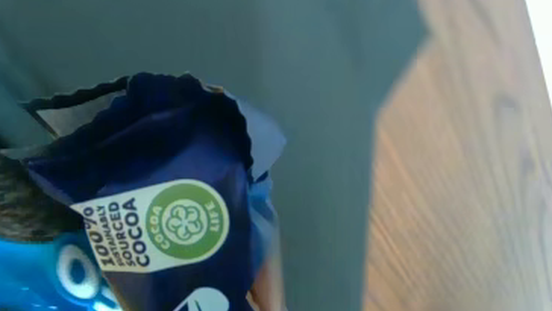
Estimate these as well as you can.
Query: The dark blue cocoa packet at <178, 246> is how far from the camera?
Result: Approx. 66 mm
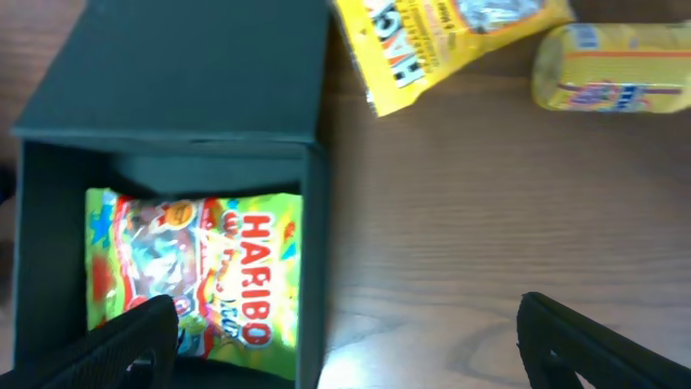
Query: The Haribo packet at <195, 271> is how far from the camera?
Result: Approx. 275 mm
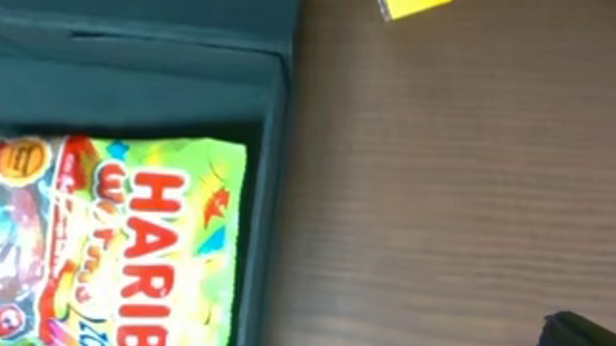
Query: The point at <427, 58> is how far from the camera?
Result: Approx. 290 mm
